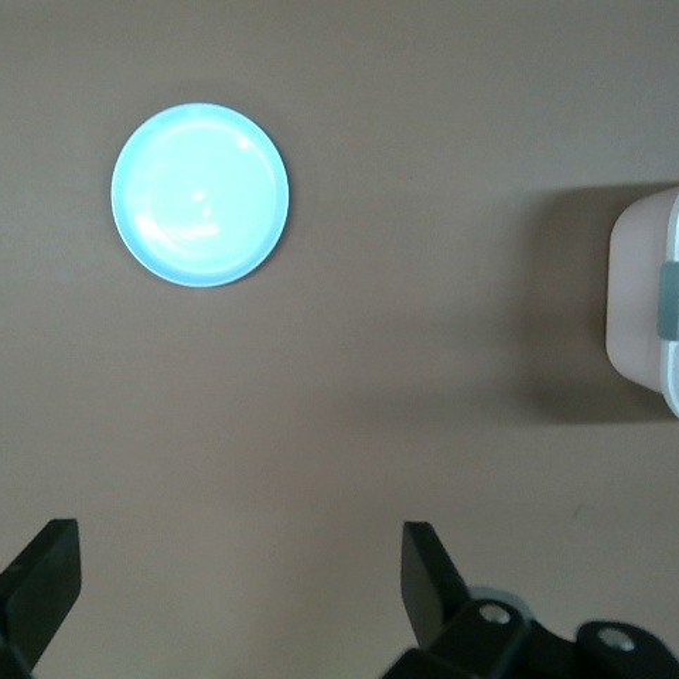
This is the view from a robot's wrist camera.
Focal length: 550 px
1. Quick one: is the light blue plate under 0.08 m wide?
No
